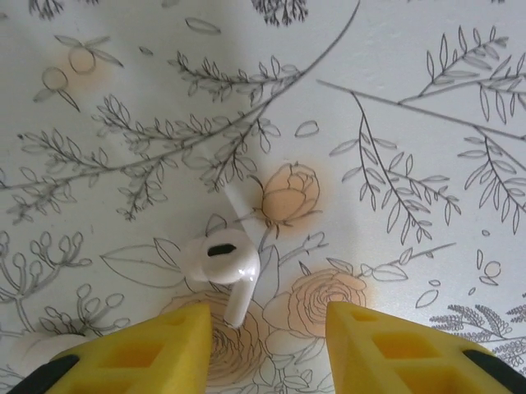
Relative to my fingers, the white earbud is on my left.
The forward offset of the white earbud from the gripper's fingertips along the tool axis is eleven millimetres.
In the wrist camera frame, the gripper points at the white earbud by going up.
